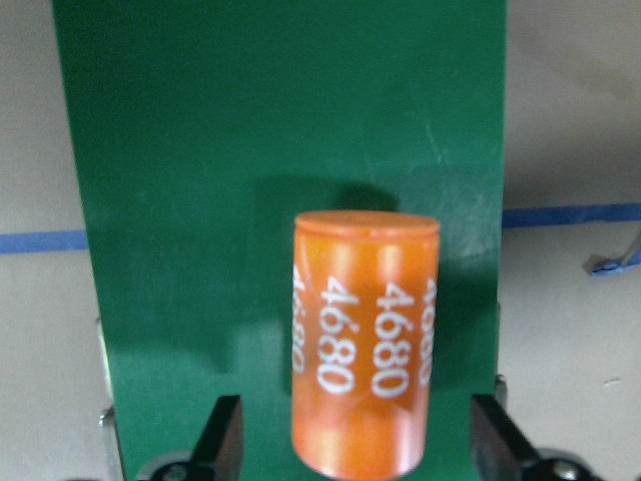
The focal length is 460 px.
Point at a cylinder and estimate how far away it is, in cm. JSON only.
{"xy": [366, 265], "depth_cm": 13.1}
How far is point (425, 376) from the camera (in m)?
0.148
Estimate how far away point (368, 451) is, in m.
0.142
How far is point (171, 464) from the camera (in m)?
0.106
